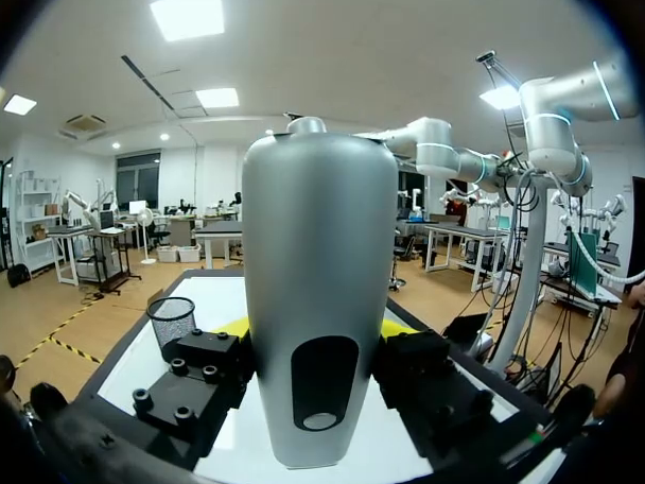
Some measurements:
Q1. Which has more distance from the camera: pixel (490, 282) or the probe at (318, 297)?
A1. pixel (490, 282)

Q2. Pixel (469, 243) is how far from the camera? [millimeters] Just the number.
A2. 3369

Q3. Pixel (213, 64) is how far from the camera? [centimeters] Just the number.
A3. 168.3

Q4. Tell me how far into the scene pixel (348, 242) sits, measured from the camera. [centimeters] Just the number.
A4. 6.7

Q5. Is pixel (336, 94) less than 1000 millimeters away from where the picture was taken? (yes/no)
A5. no

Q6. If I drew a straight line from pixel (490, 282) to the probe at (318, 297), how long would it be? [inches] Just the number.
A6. 137.3

